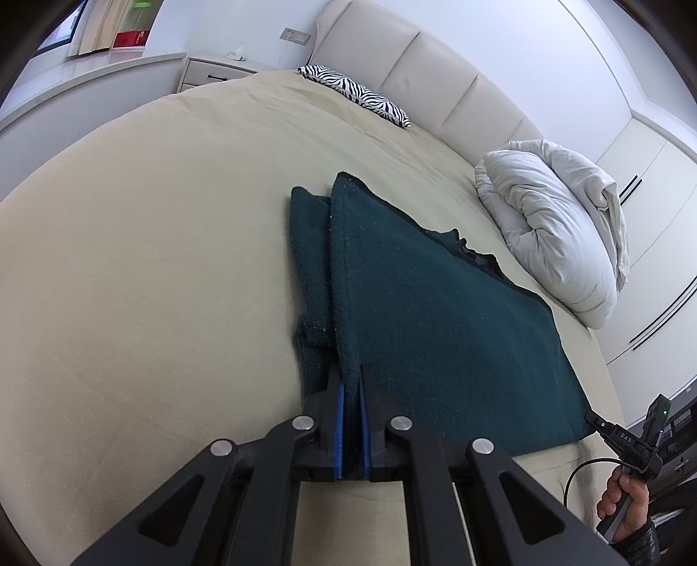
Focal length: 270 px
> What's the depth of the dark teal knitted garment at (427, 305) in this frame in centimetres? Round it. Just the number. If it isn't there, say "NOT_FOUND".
19
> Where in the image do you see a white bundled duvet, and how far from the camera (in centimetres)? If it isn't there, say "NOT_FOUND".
(553, 227), 49 centimeters
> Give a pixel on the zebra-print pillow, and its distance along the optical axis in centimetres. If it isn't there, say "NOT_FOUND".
(355, 94), 94 centimeters
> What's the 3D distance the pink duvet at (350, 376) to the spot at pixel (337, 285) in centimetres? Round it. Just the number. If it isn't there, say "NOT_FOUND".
NOT_FOUND
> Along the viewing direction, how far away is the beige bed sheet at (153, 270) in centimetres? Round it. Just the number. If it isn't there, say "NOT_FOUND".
12
